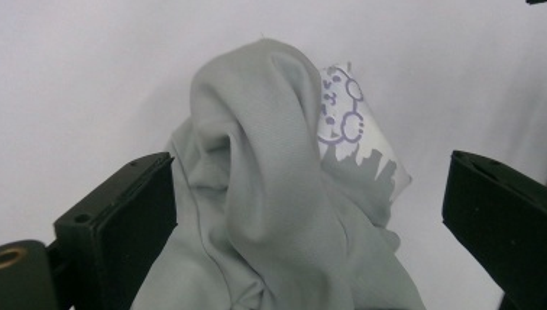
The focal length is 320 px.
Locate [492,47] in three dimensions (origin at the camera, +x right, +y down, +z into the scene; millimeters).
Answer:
(206, -102, 289)

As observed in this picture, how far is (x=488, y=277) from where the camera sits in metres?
0.241

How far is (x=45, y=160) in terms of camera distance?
0.244 meters

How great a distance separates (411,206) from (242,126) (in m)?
0.171

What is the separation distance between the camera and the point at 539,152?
0.266m

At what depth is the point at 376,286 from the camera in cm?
16.3

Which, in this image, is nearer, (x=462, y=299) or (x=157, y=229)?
(x=157, y=229)

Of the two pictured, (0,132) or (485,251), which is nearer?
(485,251)

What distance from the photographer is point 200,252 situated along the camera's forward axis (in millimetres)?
177

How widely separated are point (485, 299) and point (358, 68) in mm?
208

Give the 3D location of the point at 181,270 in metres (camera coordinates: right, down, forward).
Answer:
(-0.052, 0.065, 0.178)

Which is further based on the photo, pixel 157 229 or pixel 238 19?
pixel 238 19

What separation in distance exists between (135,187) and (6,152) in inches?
9.70

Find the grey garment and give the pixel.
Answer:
(274,162)

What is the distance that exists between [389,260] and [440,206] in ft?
0.368

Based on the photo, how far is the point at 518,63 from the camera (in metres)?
0.286

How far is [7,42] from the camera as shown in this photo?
264 millimetres

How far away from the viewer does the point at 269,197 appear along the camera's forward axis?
0.458ft
